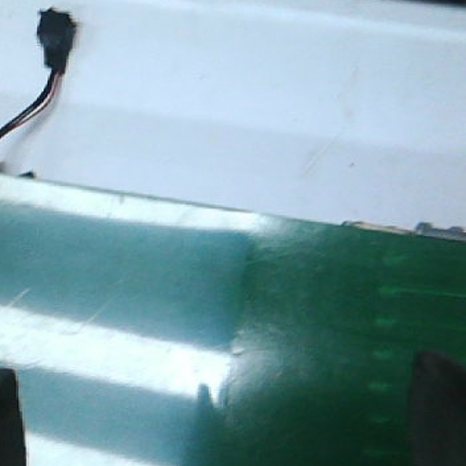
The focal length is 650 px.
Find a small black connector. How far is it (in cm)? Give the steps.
Position in the image: (56, 31)
Edges: (48, 66), (59, 12)
Apparent span = sqrt((59 - 48)**2 + (66 - 12)**2) = 55 px
Physical span ~ 3.5 cm
Depth = focal length * physical span / apparent span = 650 * 3.5 / 55 = 41.4 cm
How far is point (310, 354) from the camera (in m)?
0.298
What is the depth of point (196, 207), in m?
0.318
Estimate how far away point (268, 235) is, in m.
0.312
